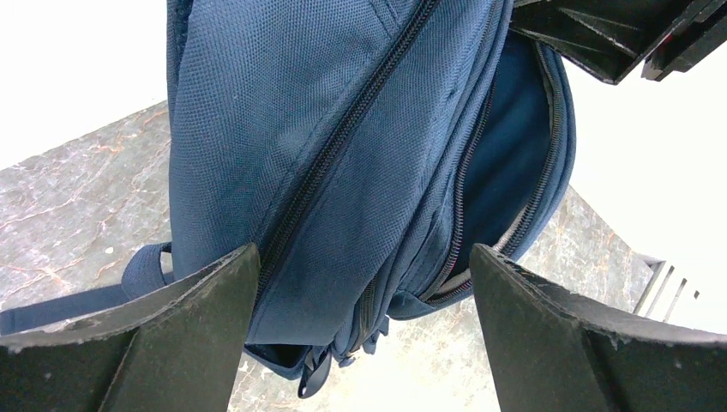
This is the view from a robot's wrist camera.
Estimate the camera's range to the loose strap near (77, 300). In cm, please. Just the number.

39.1

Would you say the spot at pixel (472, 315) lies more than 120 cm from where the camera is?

Nope.

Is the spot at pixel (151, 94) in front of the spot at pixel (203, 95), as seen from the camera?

Nope.

